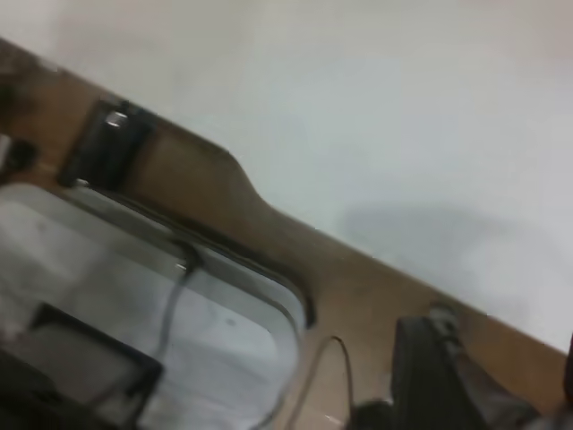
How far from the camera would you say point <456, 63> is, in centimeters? around 41 centimeters
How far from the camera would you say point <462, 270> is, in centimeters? around 41 centimeters
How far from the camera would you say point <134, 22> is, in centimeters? around 44 centimeters
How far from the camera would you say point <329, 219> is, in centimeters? around 42 centimeters
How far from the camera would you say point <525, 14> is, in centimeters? around 40 centimeters
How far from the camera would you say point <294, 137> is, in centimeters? around 43 centimeters
